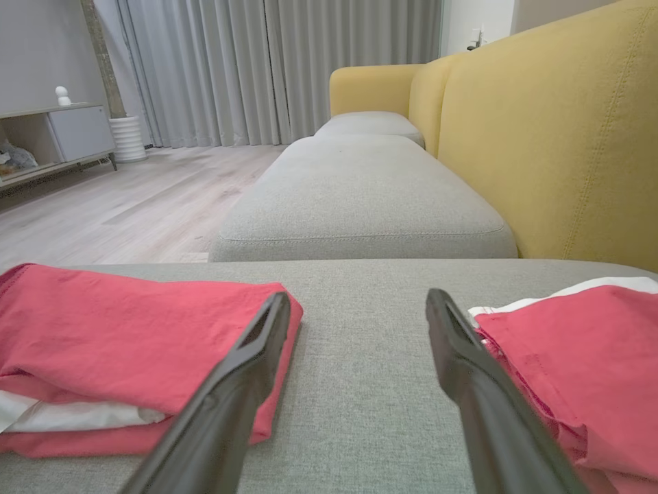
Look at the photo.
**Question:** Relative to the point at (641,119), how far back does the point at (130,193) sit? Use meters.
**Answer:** 1.78

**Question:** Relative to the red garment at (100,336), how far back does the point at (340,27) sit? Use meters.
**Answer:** 2.96

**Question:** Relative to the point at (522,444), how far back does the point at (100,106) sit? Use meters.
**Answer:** 2.57

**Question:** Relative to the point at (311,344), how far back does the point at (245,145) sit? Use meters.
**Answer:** 3.40

